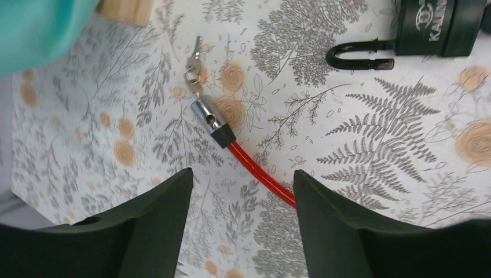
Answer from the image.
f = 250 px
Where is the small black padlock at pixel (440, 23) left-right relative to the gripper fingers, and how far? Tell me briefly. Approximately 14.2cm to the right.
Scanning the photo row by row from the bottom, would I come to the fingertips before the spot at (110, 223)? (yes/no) No.
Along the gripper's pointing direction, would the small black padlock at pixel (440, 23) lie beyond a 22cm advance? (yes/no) No
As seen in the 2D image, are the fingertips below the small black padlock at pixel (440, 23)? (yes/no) Yes.
